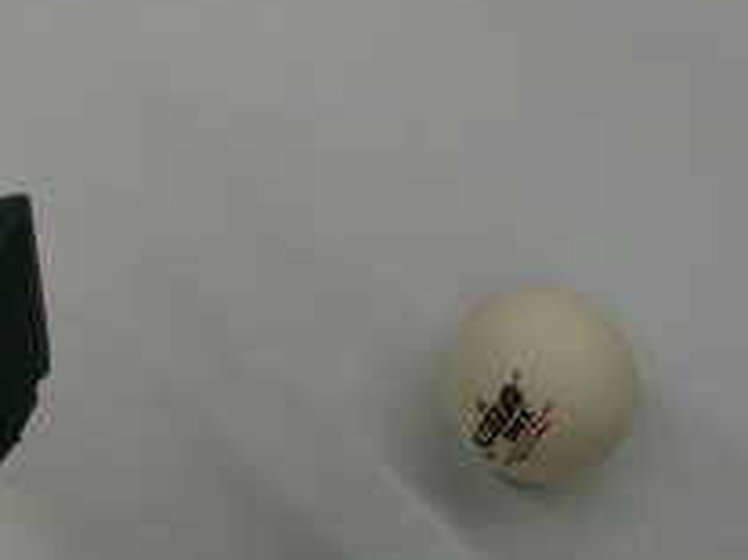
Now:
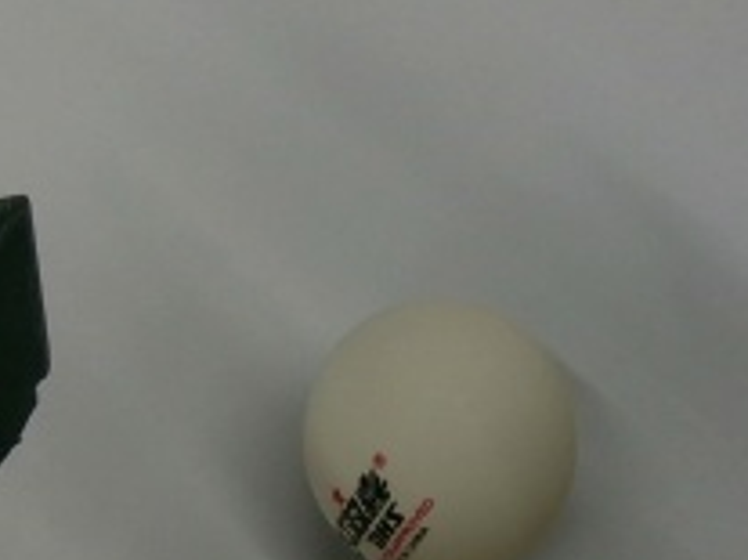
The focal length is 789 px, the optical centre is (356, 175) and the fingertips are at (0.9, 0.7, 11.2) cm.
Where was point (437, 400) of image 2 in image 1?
[554, 337]
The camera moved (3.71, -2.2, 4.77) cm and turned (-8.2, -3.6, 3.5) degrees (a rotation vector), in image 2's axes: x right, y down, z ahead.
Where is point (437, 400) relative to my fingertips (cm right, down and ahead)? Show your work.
Same point in image 1: (554, 337)
Lens distortion: small
Corrected for the turn = (554, 337) rotated by (8.2, 3.6, -3.5) degrees = (610, 210)
Disparity in y = 210 − 400 = -190 px
Pixels from centre = 210 − 175 = 35 px
Depth = (focal length × move down − pixels from centre × move ahead) ÷ disparity = (789 × (-2.2) − 35 × 4.77) ÷ (-190) = (-1735.8 − 166.95) ÷ (-190) = -1902.75 ÷ (-190) = 10.0 cm
Right of the camera = (x − centre x) × depth ÷ focal length = (437 − 356) × 10.0 ÷ 789 = 1.0 cm
Down from the camera = (y − centre y) × depth ÷ focal length = (400 − 175) × 10.0 ÷ 789 = 2.9 cm
Offset = (right, down, depth) − fingertips = (1.0, 2.9, 10.0) − (0.9, 0.7, 11.2) = (0.1, 2.2, -1.2) cm
If I closed now, would that point be between the fingertips? maybe
